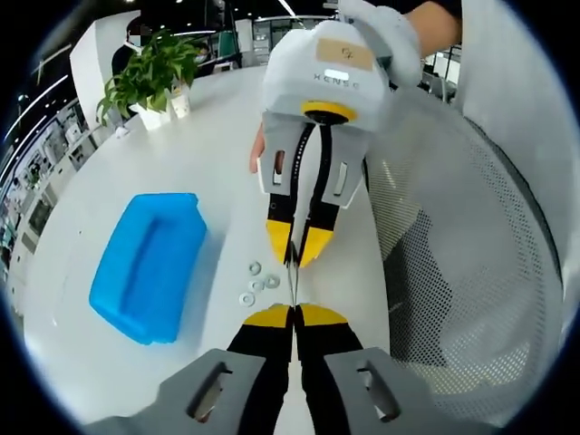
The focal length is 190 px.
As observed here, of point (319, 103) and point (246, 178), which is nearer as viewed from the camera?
point (319, 103)

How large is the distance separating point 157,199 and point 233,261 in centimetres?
13.0

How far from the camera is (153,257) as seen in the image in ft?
0.65

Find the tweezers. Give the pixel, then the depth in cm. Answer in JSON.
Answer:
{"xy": [292, 285], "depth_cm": 18.2}

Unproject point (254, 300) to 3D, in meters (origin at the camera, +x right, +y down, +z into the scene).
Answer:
(-0.039, 0.080, 0.174)

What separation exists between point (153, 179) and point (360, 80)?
391 mm

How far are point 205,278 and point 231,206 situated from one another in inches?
4.13

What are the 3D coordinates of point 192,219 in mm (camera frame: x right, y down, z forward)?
(-111, 1, 190)

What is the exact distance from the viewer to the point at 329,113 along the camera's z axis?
79mm

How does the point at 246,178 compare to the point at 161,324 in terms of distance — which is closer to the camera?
the point at 161,324

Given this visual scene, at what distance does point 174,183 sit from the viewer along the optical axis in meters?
0.29

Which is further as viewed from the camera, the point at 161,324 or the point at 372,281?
the point at 372,281

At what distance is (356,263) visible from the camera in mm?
195

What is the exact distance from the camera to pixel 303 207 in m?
0.24

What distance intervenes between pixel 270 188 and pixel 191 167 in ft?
0.83

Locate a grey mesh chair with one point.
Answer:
(453,273)

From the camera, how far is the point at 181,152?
1.155ft

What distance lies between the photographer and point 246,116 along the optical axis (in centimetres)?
44.4

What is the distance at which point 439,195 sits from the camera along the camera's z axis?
0.587 feet
